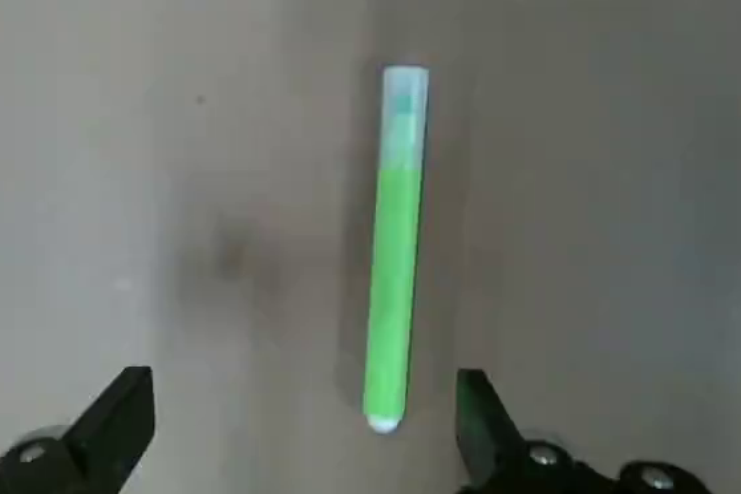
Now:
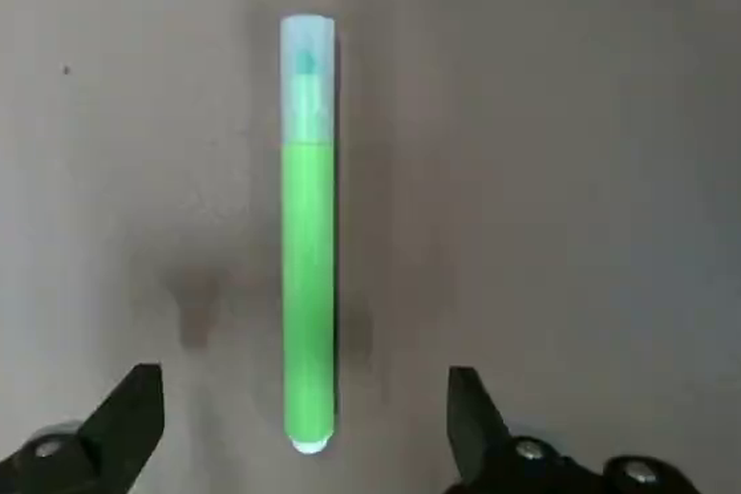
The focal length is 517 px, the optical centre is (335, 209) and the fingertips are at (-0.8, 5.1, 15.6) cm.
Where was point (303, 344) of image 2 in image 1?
[383, 335]
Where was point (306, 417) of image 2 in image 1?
[382, 397]
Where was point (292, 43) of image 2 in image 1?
[393, 88]
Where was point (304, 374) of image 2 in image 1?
[382, 360]
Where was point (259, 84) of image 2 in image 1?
[362, 118]
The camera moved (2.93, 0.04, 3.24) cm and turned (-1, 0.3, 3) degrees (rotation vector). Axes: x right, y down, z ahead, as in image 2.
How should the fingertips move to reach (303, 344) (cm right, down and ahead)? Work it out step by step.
Match in image 1: (383, 335)
Lens distortion: small
Without the rotation = (383, 335) rotated by (1, -0.3, -3) degrees = (386, 323)
Parallax in x = 386 - 303 = 83 px
Pixels from centre = 386 - 335 = 51 px
Depth = (focal length * move right - pixels from centre * move ahead) / parallax = (517 * 2.93 - 51 * 3.24) / 83 = (1514.81 - 165.24) / 83 = 1349.57 / 83 = 16.3 cm
Right of the camera = (x - centre x) * depth / focal length = (303 - 335) * 16.3 / 517 = -1.0 cm
Down from the camera = (y - centre y) * depth / focal length = (344 - 209) * 16.3 / 517 = 4.3 cm
From the fingertips = (right, down, depth) - fingertips = (-1.0, 4.3, 16.3) - (-0.8, 5.1, 15.6) = (-0.2, -0.8, 0.7) cm
Between the fingers? maybe
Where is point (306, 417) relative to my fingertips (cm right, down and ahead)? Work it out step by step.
Match in image 1: (382, 397)
Lens distortion: small
Without the rotation = (382, 397) rotated by (1, -0.3, -3) degrees = (388, 384)
Parallax in x = 388 - 306 = 82 px
Pixels from centre = 388 - 335 = 53 px
Depth = (focal length * move right - pixels from centre * move ahead) / parallax = (517 * 2.93 - 53 * 3.24) / 82 = (1514.81 - 171.72) / 82 = 1343.09 / 82 = 16.4 cm
Right of the camera = (x - centre x) * depth / focal length = (306 - 335) * 16.4 / 517 = -0.9 cm
Down from the camera = (y - centre y) * depth / focal length = (417 - 209) * 16.4 / 517 = 6.6 cm
From the fingertips = (right, down, depth) - fingertips = (-0.9, 6.6, 16.4) - (-0.8, 5.1, 15.6) = (-0.1, 1.5, 0.8) cm
Between the fingers? maybe
